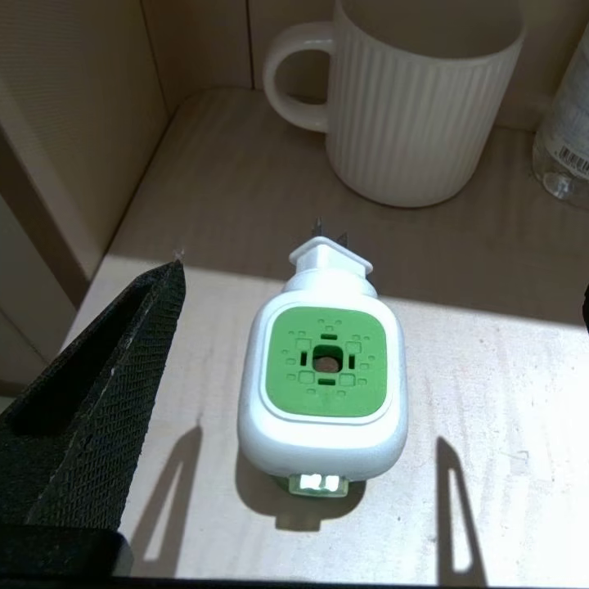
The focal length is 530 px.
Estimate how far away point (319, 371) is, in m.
0.165
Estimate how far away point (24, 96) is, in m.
0.195
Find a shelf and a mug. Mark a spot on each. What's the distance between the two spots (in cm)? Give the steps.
Shelf: at (513, 393), depth ~ 25.0 cm
Mug: at (420, 105), depth ~ 24.4 cm
Offset in the image plane ~ 14.0 cm
Depth offset = 25.0 - 24.4 = 0.6 cm
Distance = sqrt(offset in the image plane**2 + depth offset**2) = sqrt(14.0**2 + 0.6**2) = 14.0 cm
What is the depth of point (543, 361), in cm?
26.0
